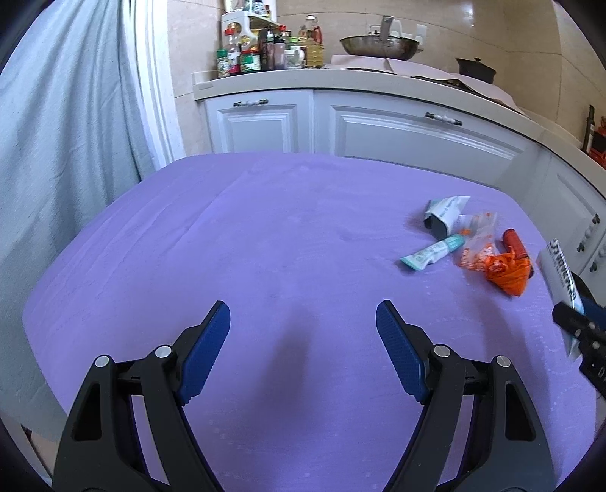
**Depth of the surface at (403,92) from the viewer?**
0.499 m

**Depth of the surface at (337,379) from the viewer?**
0.135 m

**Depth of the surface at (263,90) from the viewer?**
0.594 m

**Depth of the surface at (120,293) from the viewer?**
0.183 m

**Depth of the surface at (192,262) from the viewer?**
0.218 m

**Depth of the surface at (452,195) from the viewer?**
0.314 m

